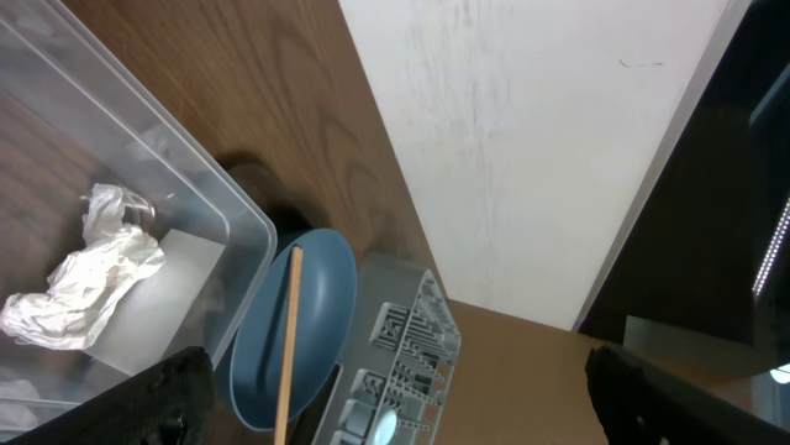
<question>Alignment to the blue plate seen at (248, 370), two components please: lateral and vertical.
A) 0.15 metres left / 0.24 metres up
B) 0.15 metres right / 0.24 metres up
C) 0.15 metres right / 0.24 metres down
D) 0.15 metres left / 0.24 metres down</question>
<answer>D</answer>
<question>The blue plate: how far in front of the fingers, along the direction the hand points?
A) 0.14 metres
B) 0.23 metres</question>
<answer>B</answer>
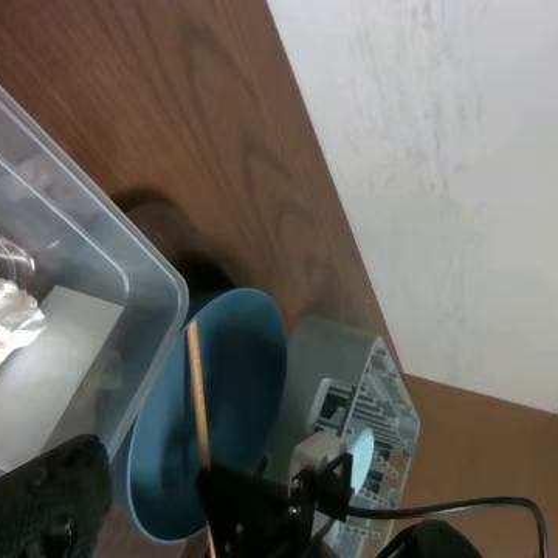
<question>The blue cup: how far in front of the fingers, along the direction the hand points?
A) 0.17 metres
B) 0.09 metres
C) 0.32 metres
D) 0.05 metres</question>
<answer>C</answer>
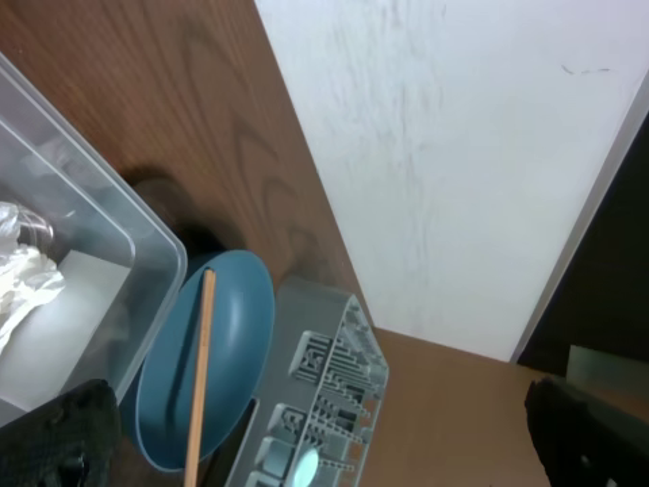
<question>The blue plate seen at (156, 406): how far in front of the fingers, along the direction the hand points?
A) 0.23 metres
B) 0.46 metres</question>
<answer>A</answer>
